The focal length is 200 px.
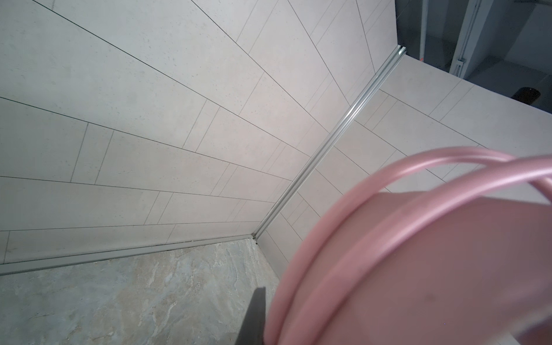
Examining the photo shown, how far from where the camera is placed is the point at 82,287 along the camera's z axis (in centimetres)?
40.0

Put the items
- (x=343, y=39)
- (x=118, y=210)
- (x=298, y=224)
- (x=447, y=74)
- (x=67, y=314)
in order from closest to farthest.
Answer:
(x=67, y=314) < (x=118, y=210) < (x=343, y=39) < (x=447, y=74) < (x=298, y=224)

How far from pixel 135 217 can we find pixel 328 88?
0.681m

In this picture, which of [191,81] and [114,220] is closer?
[191,81]

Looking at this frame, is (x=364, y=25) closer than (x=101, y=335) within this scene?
No

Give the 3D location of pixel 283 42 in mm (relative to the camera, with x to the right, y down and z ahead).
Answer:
(16, -277, 470)

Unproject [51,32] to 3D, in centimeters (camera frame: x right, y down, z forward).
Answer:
(-29.8, -17.4, 25.6)

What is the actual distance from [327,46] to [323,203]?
1.744 ft

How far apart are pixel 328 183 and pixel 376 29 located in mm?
502

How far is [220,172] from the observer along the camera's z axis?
0.607 meters

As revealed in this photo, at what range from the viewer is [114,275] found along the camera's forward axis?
1.500 ft

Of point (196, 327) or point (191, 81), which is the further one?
point (196, 327)

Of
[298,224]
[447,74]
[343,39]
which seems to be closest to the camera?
[343,39]

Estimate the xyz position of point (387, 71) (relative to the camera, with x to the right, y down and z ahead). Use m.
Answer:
(0.404, -0.343, 0.762)

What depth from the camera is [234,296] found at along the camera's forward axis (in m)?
0.630

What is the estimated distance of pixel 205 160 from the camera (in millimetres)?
540

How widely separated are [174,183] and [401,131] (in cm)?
76.5

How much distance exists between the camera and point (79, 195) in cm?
39.0

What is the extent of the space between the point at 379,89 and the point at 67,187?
3.161 feet

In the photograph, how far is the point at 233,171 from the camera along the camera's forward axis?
63.9 centimetres

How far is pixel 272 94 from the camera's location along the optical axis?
545mm

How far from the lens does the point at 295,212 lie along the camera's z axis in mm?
912

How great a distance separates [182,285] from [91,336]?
216 mm
